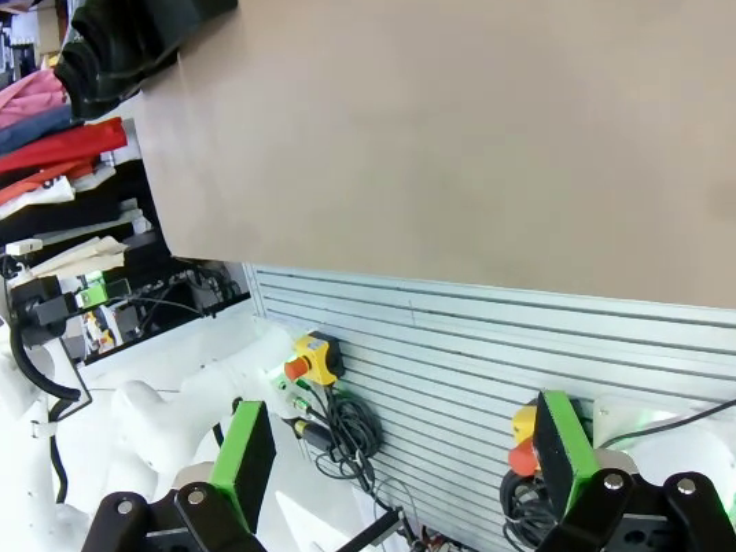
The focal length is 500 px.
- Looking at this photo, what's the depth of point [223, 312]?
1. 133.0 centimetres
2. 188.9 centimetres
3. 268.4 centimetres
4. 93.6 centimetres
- 1. 133.0 centimetres
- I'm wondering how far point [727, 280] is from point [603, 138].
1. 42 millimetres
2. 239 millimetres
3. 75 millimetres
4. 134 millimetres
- 4. 134 millimetres
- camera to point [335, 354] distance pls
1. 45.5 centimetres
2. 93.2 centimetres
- 2. 93.2 centimetres
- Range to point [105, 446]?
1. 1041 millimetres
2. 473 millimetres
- 1. 1041 millimetres
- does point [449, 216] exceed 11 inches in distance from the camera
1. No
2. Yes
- 2. Yes
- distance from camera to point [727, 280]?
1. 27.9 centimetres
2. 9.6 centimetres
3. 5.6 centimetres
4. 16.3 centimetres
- 1. 27.9 centimetres
